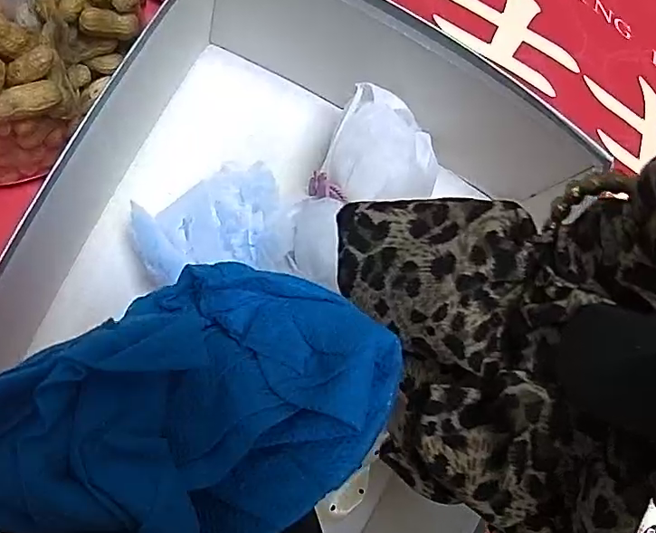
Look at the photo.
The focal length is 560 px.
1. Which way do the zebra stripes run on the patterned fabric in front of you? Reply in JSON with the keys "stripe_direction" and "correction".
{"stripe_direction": null, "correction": "The patterned fabric has leopard-style spots, not zebra stripes."}
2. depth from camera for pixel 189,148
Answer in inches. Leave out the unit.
11.1
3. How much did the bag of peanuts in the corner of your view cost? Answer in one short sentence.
I can't tell its price from the photo.
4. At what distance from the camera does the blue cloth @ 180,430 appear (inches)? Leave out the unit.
3.1
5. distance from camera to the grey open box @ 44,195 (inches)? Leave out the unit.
6.8
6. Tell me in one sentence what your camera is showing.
An open box with a white inside holds crumpled pale plastic bags, with blue fabric and an animal-print fabric covering part of it, and a bag of peanuts and a red surface with large pale characters around it.
